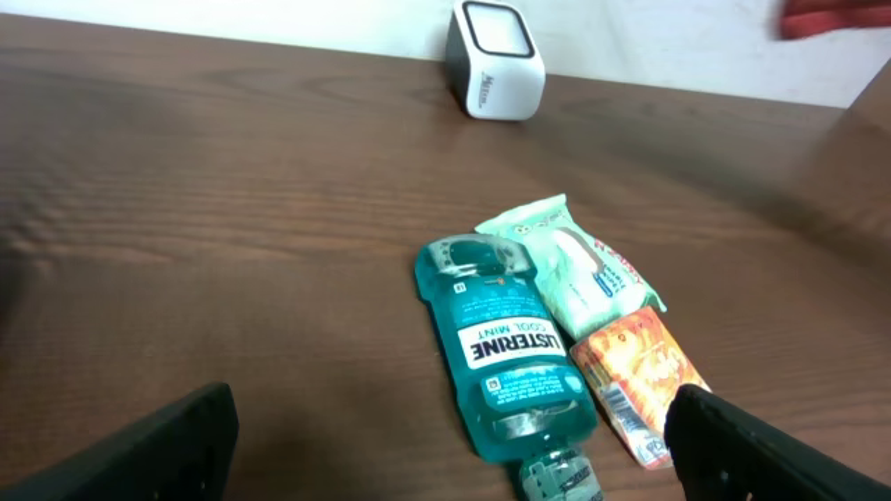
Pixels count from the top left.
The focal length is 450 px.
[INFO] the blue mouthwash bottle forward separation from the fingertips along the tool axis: 9.0 centimeters
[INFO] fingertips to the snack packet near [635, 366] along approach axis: 11.6 centimeters
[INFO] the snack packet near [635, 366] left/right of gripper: right
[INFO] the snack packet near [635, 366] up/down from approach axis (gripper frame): 8.7 centimeters down
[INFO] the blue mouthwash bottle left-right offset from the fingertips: 3.5 centimeters to the right
